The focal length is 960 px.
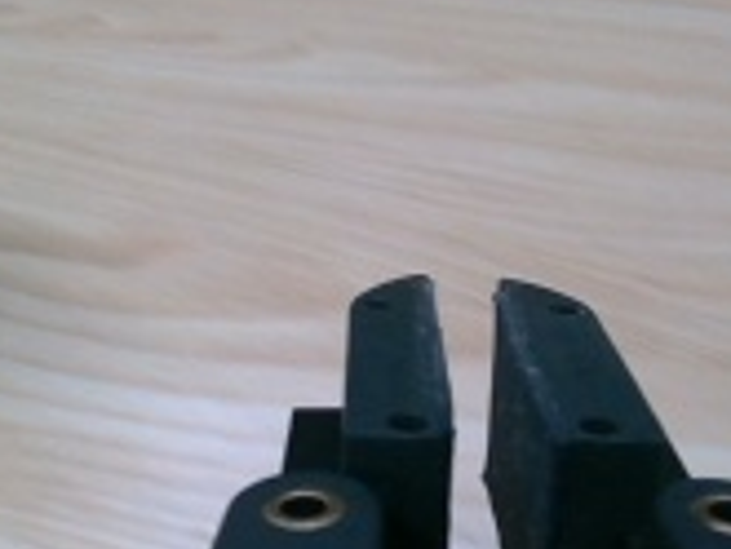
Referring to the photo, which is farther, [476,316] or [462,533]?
[476,316]

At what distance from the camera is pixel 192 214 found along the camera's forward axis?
248mm

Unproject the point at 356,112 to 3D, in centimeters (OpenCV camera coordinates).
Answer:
(-0.2, -4.6, 27.7)

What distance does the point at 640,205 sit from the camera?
0.765 feet

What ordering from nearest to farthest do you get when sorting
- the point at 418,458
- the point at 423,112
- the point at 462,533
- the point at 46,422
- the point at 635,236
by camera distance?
the point at 418,458 → the point at 462,533 → the point at 46,422 → the point at 635,236 → the point at 423,112

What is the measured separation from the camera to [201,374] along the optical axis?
0.673 feet

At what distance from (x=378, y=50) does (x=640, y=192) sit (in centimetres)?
10.3

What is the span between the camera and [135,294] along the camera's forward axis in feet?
0.744

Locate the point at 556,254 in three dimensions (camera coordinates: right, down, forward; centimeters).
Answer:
(4.4, -0.4, 22.3)

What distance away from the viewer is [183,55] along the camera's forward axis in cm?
31.2

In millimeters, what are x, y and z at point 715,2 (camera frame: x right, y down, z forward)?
(110, -85, 304)

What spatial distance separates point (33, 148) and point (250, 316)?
105 millimetres

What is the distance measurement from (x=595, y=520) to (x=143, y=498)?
127 millimetres

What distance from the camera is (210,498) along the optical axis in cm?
18.1

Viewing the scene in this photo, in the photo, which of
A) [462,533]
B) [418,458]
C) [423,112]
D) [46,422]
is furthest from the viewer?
[423,112]

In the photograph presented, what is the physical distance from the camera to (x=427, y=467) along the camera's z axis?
0.242 ft

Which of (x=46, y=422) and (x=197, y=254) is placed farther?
(x=197, y=254)

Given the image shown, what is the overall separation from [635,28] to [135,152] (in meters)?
0.155

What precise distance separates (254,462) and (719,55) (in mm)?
186

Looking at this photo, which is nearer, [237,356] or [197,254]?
[237,356]

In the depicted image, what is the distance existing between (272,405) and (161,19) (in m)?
0.184

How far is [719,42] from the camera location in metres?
0.286

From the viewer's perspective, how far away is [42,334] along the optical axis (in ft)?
0.722
